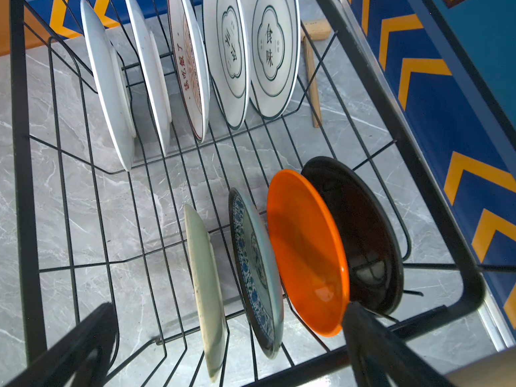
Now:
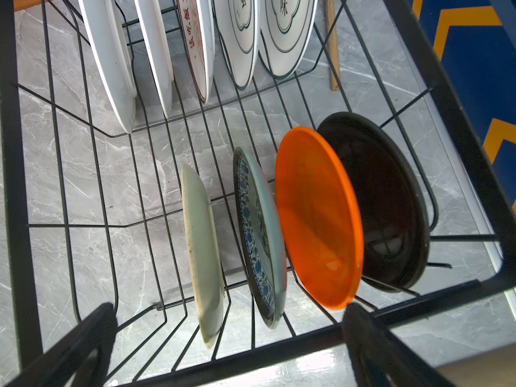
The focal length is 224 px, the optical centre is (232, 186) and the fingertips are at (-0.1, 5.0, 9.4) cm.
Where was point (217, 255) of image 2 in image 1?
[219, 290]
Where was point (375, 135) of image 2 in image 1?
[351, 178]
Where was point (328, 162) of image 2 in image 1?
[312, 200]
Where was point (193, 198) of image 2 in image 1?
[196, 239]
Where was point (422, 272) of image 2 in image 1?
[400, 297]
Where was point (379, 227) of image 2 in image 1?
[363, 253]
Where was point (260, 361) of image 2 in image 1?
out of view
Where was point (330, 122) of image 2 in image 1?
[313, 165]
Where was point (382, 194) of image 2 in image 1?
[361, 224]
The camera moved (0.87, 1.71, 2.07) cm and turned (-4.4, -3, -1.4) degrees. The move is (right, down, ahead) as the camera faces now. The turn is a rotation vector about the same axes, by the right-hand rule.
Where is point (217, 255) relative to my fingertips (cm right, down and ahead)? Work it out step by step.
Same point in image 1: (219, 290)
Lens distortion: small, but non-square pixels can throw off triangulation
Depth ≈ 17.2 cm
Right of the camera ≈ -1.1 cm
Down from the camera ≈ 5.0 cm
From the fingertips = (right, down, depth) − fingertips = (-1.1, 5.0, 17.2) − (-0.1, 5.0, 9.4) = (-1.0, 0.0, 7.8) cm
Is that point where the fingertips would close? no
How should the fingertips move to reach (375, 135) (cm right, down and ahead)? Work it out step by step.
Same point in image 1: (351, 178)
Lens distortion: small
Corrected for the turn = (351, 178) rotated by (4.4, 3, 1.4) degrees = (368, 163)
Parallax in y = 163 − 135 = 28 px
Pixels from centre = 163 − 186 = -23 px
Depth = (focal length × move down − pixels from centre × move ahead) / parallax = (224 × 1.71 − (-23) × 2.07) / 28 = (383.04 − (-47.61)) / 28 = 430.65 / 28 = 15.4 cm
Right of the camera ≈ 9.9 cm
Down from the camera ≈ -3.3 cm
From the fingertips = (right, down, depth) − fingertips = (9.9, -3.3, 15.4) − (-0.1, 5.0, 9.4) = (10.0, -8.3, 6.0) cm
Is that point where the fingertips would close? no
